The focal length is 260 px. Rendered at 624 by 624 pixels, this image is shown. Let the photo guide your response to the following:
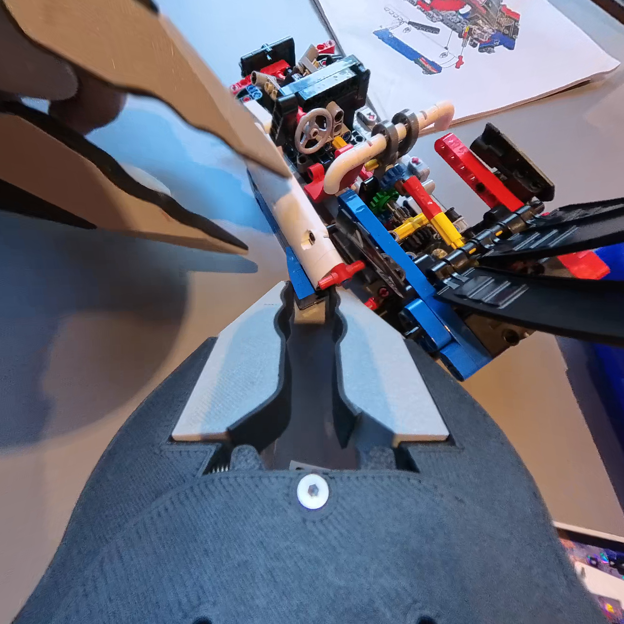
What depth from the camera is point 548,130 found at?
201 mm

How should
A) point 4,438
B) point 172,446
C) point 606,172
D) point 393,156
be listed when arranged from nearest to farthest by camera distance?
point 172,446
point 393,156
point 4,438
point 606,172

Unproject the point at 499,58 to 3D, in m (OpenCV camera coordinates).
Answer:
(0.157, -0.212, 0.219)

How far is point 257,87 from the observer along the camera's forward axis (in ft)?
0.552

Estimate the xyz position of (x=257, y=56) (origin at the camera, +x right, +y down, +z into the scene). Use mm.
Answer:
(-36, -169, 173)

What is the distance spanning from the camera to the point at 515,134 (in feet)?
0.660

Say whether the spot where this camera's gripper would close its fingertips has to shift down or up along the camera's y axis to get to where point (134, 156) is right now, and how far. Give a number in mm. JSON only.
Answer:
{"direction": "up", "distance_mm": 105}

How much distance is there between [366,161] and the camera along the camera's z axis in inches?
4.88

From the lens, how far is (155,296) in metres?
0.171

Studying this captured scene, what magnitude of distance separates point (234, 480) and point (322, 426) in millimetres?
105

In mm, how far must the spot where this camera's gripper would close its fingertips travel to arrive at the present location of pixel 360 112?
123

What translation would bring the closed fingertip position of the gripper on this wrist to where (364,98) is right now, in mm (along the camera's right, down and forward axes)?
(32, -114, 5)

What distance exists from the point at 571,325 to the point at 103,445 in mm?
214

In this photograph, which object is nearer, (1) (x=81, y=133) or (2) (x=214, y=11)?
(1) (x=81, y=133)

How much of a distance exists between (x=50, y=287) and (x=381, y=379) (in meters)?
0.219

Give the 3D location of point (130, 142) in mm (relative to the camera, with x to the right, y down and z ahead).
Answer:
(-142, -132, 205)

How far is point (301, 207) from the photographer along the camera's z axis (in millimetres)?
134

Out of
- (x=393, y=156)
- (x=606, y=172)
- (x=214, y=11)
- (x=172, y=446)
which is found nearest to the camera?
(x=172, y=446)

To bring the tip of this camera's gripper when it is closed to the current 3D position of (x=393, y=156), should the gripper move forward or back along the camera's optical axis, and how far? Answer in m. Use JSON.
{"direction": "back", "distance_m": 0.026}

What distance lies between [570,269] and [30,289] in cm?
29.5

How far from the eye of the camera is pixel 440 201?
0.187 m

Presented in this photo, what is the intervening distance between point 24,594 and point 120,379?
0.349 feet

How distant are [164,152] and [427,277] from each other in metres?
0.214

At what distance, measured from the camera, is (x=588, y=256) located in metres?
0.101

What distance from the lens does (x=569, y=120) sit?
20.4 centimetres

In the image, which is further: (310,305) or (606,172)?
(606,172)

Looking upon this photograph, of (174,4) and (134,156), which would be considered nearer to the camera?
(134,156)
